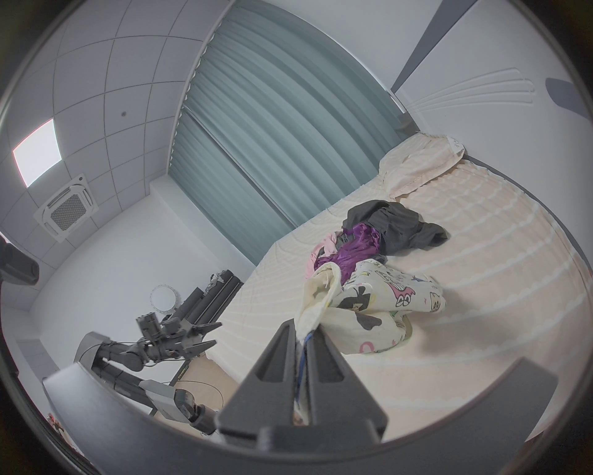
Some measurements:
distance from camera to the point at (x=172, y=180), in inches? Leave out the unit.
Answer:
108.1
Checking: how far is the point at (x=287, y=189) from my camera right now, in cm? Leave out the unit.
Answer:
190.9
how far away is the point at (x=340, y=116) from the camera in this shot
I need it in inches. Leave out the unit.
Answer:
48.8
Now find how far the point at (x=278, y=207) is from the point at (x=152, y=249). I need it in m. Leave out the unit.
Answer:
2.611
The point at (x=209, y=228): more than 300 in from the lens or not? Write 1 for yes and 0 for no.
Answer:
0
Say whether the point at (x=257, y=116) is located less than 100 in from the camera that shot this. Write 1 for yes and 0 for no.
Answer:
1
